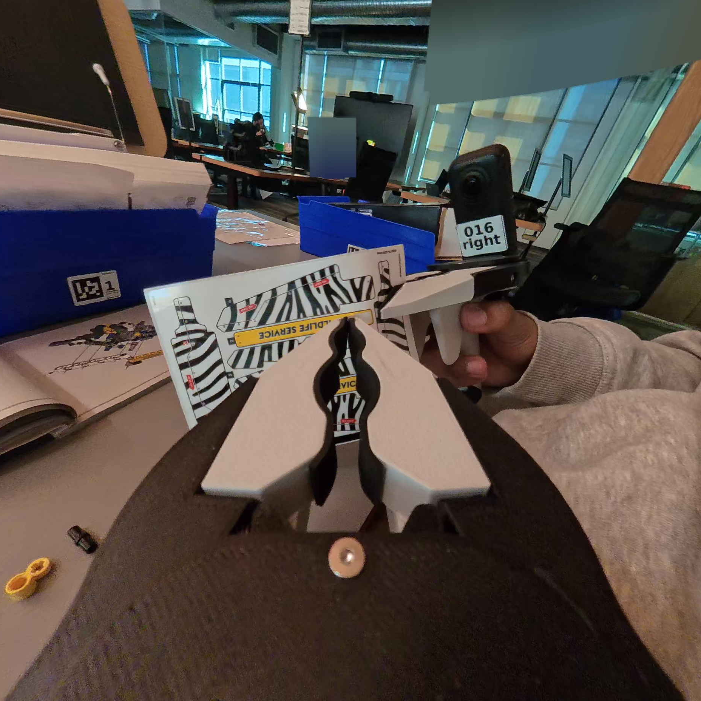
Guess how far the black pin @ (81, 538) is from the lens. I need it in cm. About 14.6 cm.
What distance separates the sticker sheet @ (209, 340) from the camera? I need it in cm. About 14.3 cm.
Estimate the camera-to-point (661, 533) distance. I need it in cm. About 11.0 cm.
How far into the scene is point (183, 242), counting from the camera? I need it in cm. About 34.8 cm.
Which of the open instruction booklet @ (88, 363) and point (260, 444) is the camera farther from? The open instruction booklet @ (88, 363).
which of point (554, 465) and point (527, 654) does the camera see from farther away Point (554, 465).
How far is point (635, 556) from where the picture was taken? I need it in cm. About 10.8 cm.
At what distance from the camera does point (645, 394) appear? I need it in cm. About 18.4 cm.
